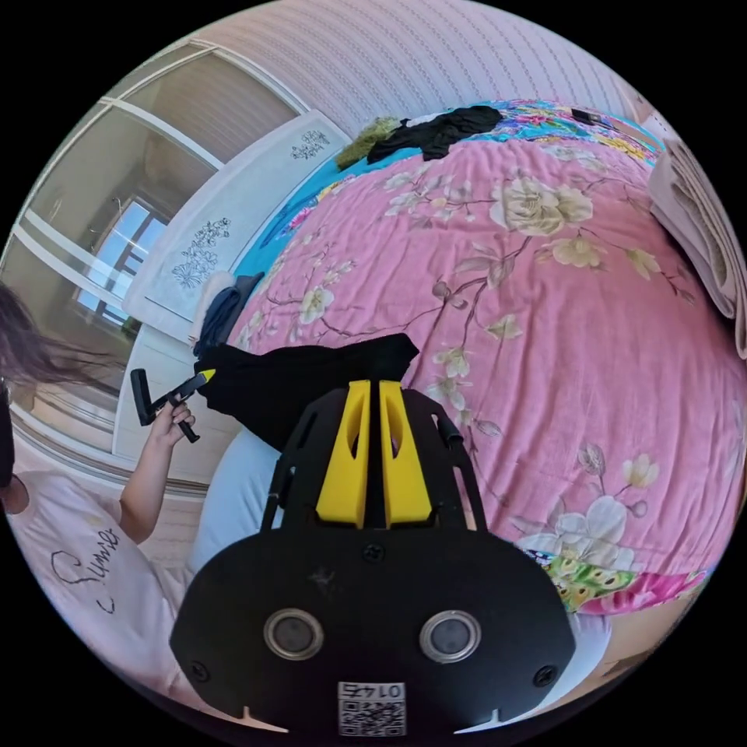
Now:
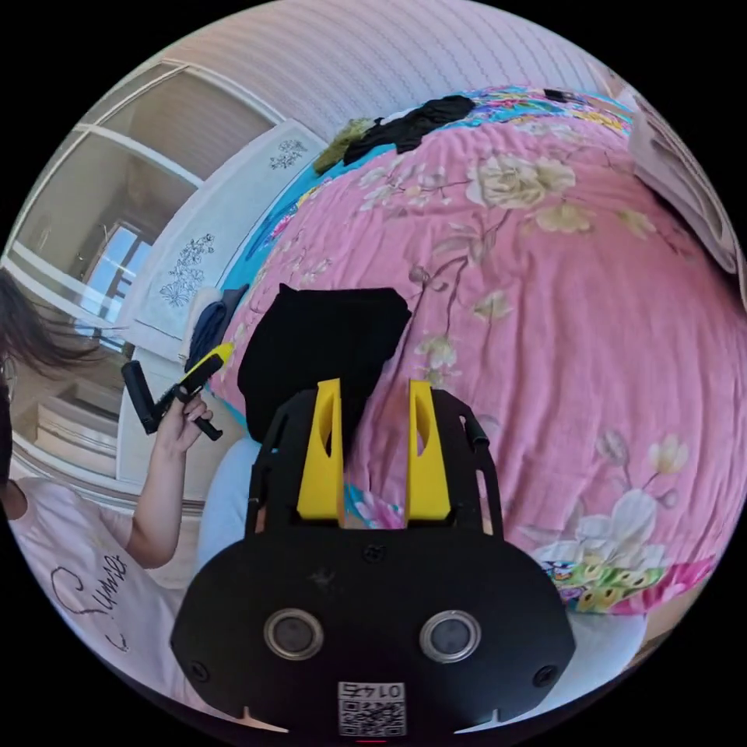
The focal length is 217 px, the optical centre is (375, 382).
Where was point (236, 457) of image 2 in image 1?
[245, 441]
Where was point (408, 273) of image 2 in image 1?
[431, 287]
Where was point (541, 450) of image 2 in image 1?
[533, 455]
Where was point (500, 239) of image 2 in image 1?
[518, 265]
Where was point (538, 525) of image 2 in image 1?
[524, 517]
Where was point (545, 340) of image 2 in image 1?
[546, 363]
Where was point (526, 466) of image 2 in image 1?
[519, 467]
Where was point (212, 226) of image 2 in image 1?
[229, 211]
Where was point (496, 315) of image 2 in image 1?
[507, 336]
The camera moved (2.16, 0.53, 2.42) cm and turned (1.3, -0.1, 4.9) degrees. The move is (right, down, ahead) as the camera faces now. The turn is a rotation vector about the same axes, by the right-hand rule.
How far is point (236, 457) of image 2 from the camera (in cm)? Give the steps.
Match in image 1: (245, 441)
Lens distortion: too large to triangulate
Depth by eye: about 36.7 cm
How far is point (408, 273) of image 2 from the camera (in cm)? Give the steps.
Match in image 1: (431, 287)
Lens distortion: too large to triangulate
Depth by eye: about 22.5 cm
